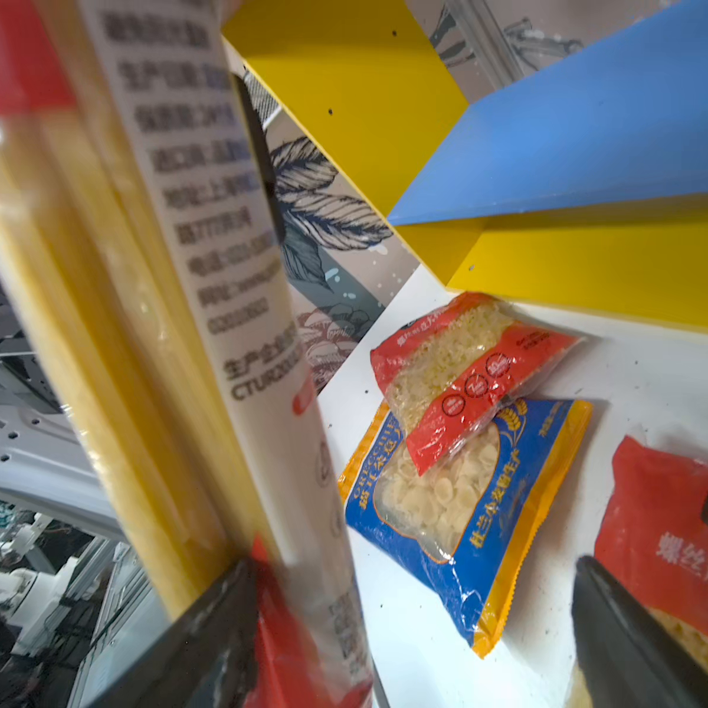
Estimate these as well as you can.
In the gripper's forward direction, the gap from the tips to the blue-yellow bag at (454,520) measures 0.161 m.
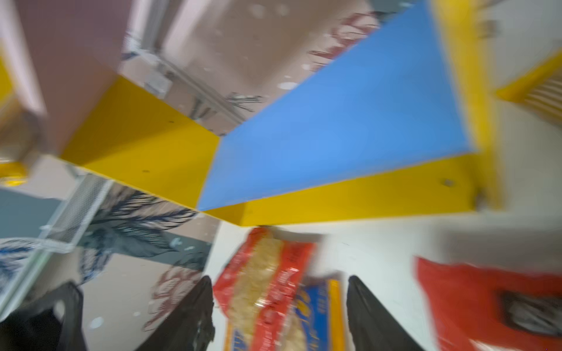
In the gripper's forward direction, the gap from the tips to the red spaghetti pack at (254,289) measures 0.159 m.
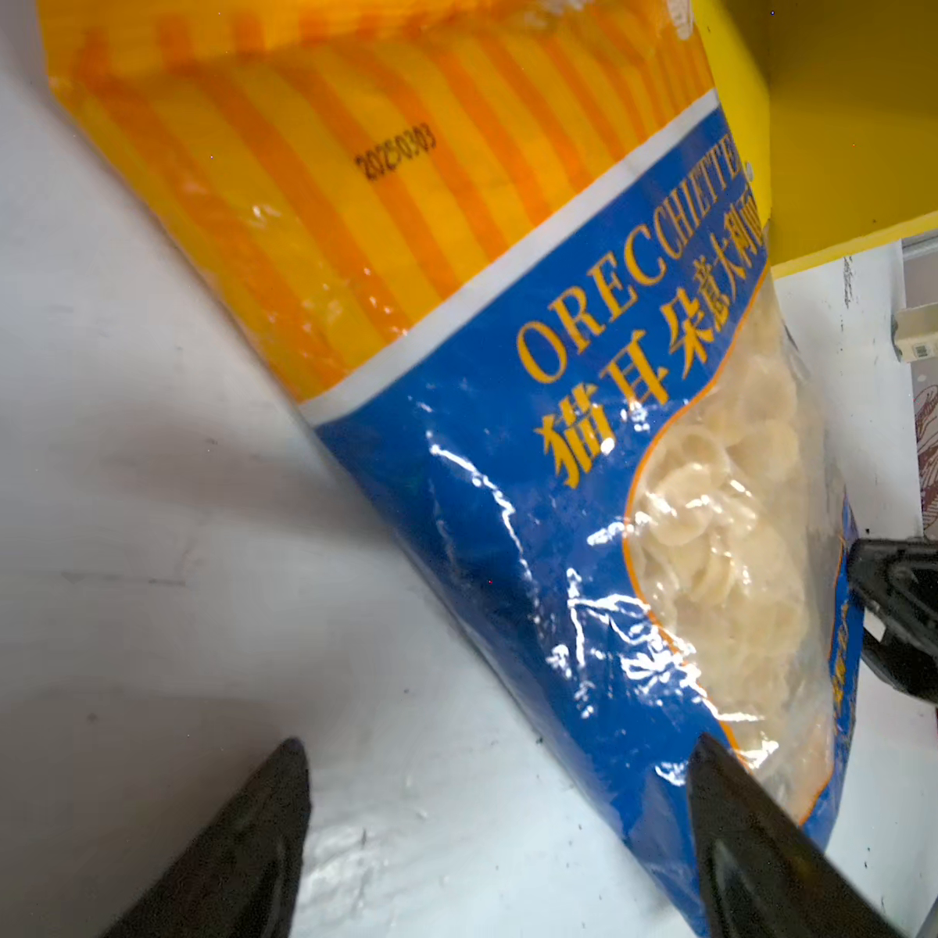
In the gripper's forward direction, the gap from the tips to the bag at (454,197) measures 0.044 m.
